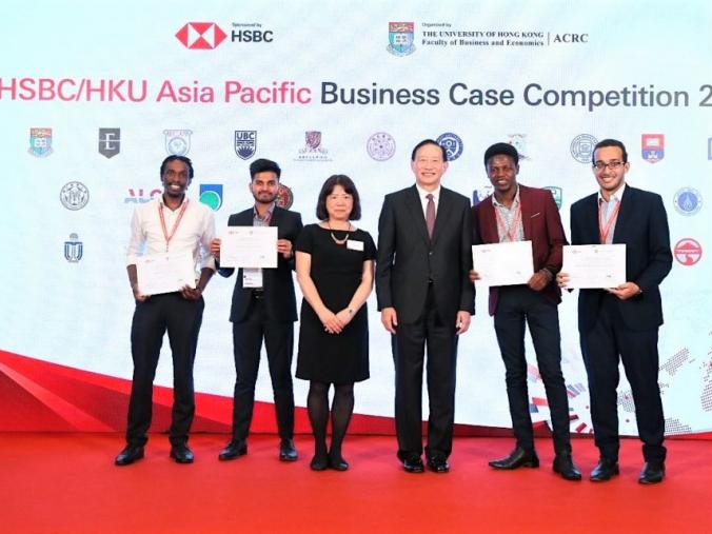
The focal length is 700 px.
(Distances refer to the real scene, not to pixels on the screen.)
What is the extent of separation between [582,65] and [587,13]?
1.20ft

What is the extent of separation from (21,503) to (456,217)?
7.96ft

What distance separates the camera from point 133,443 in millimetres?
3825

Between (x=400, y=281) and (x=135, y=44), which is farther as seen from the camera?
(x=135, y=44)

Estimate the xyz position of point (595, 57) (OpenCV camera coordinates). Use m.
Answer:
(1.65, -1.45, 4.82)

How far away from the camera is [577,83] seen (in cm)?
483

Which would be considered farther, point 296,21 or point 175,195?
point 296,21

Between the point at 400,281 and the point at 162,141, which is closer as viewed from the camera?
the point at 400,281

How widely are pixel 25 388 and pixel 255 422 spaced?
1616 mm

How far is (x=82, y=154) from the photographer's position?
15.9ft

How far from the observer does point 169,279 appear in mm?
3719

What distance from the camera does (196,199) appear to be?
15.7ft

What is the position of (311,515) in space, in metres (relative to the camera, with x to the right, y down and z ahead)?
(-0.18, 1.03, 2.88)

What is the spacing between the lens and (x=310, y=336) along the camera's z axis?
3643mm

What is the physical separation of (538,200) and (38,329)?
3.47 metres

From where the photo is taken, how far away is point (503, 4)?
4858 mm

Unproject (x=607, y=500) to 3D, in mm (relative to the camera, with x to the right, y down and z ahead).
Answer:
(1114, 1037, 3103)

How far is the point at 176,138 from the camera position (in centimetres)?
485

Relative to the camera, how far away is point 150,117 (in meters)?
4.86

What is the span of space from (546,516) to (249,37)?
11.9ft

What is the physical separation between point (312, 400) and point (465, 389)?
1.52 metres
